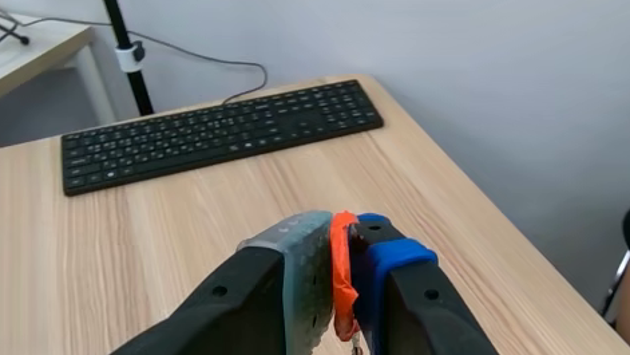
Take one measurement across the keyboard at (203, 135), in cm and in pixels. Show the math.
Real size ~ 41.4 cm
Edge pixels: (62, 166), (369, 99)
Size in the image = sqrt((369 - 62)**2 + (166 - 99)**2) = 314 px
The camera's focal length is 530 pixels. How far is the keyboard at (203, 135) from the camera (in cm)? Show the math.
Distance = focal length * real size / size in the image = 530 * 41.4 / 314 = 69.9 cm
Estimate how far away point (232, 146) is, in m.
0.688
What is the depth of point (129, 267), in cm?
54.9
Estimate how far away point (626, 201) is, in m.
0.909
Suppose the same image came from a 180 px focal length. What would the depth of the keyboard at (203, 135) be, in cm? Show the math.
Distance = focal length * real size / size in the image = 180 * 41.4 / 314 = 23.7 cm
